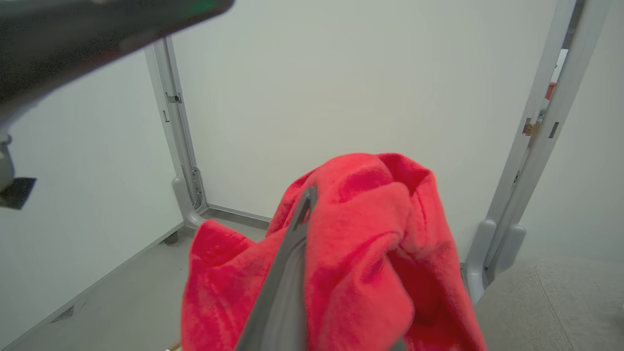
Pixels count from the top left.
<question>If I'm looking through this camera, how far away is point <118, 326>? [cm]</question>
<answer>It's roughly 56.0 centimetres from the lens.</answer>
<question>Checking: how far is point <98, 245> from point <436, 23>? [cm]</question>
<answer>92.6 centimetres or so.</answer>
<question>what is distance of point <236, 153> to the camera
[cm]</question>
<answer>The camera is 77.5 centimetres from point <236, 153>.</answer>
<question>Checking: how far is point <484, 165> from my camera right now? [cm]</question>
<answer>54.2 centimetres from the camera.</answer>
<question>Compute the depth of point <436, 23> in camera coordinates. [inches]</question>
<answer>I'd say 18.5 inches.</answer>
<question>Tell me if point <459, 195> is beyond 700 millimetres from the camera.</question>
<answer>No.</answer>
